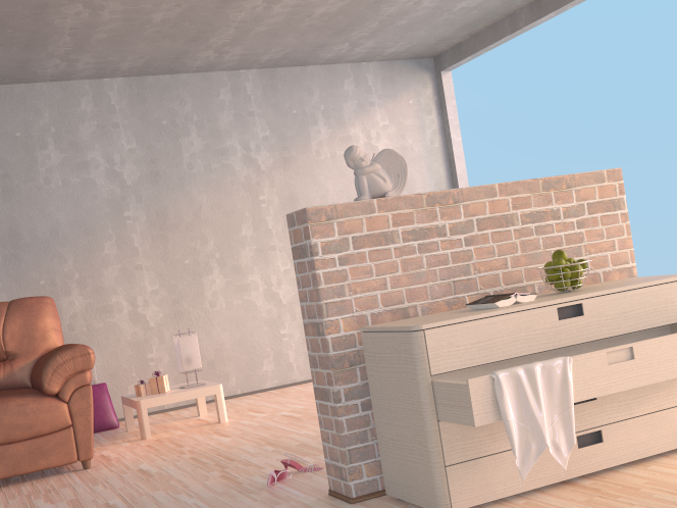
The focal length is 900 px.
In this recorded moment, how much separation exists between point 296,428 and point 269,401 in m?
1.35

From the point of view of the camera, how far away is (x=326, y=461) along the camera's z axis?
3.33 meters

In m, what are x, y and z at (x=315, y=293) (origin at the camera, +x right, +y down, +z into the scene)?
(-0.08, 0.14, 3.20)

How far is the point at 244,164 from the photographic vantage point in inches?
274

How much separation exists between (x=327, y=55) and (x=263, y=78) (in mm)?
528

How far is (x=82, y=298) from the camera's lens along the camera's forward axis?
6.39 metres

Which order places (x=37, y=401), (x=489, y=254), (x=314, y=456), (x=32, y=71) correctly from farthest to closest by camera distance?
1. (x=32, y=71)
2. (x=37, y=401)
3. (x=314, y=456)
4. (x=489, y=254)

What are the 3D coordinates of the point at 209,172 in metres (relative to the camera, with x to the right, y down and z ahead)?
(-0.98, -0.61, 6.85)

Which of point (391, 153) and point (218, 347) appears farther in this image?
point (218, 347)

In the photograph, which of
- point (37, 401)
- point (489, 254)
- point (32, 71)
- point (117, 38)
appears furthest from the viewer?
point (32, 71)

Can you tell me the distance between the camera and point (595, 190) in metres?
3.70

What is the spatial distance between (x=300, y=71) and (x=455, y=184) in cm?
160

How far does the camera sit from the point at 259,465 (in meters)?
4.07

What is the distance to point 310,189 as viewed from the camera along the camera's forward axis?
717 cm

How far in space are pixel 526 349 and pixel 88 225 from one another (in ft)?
14.0

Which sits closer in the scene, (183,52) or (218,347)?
(183,52)

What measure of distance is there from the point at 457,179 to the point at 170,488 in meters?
4.44

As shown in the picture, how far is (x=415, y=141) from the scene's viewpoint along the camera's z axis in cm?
759

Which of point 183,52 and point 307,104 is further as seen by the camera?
point 307,104

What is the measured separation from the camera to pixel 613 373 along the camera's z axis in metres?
2.83

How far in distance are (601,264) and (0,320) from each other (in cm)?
342

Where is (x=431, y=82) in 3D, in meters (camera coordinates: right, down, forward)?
(0.78, -1.44, 7.70)

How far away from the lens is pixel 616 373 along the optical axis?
283cm
